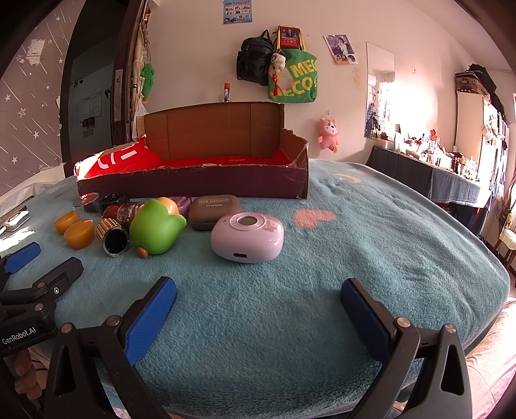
Suppose the fingers open to 0.03 meters. Is the pale pink oval case at (248, 238) too wide to slip between them? Format: JSON -> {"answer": true}
Which direction, right or left, would a robot push the brown eyeshadow case at (206, 210) to get it to the green fabric tote bag at (296, 85)? Format: JSON -> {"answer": "right"}
In screen terms, is the pale pink oval case at (248, 238) up or down from the green fabric tote bag at (296, 85)? Format: JSON -> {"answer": "down"}
Relative to the brown eyeshadow case at (206, 210), how far left/right, up/down and forward/back is the pale pink oval case at (248, 238), using the camera's directions? Report lengths in meters. Use signs: + is left and down and forward. Format: JSON -> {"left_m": -0.038, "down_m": 0.021, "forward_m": -0.043}
Depth check: is the pale pink oval case at (248, 238) closer to or farther from the camera than the green fabric tote bag at (296, 85) is? Answer closer or farther. Format: JSON -> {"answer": "closer"}
